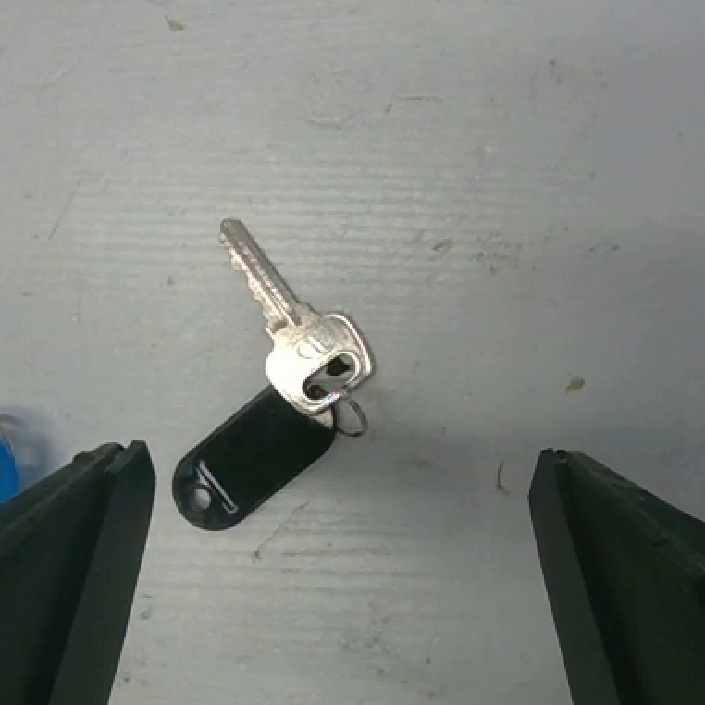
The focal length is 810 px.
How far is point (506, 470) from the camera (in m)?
0.198
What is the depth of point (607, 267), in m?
0.190
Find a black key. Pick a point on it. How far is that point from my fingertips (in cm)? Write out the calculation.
Where the fingertips would meet: at (338, 462), depth ≈ 14.9 cm
Black key: at (271, 439), depth ≈ 20.2 cm
Ahead = object depth - fingertip depth = 20.2 - 14.9 = 5.3 cm
Right of the fingertips ≈ -1.8 cm
Down from the fingertips ≈ 0.1 cm
Straight-line distance = √(ahead² + right² + down²) = √(5.3² + (-1.8)² + 0.1²) = 5.6 cm
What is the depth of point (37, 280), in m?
0.212
